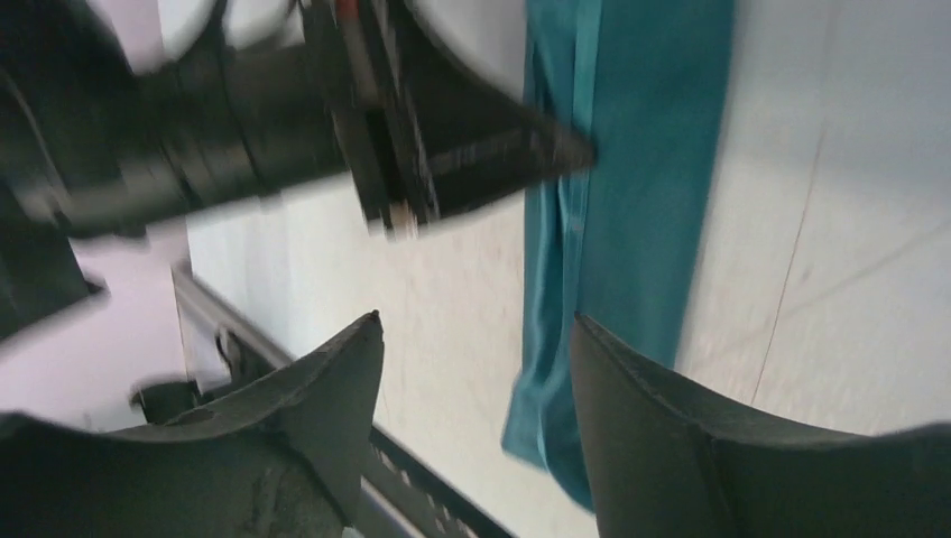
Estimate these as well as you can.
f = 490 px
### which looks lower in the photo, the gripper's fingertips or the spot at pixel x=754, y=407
The spot at pixel x=754, y=407.

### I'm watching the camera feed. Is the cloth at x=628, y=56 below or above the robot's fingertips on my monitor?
Above.

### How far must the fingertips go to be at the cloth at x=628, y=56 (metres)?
Roughly 0.131m.

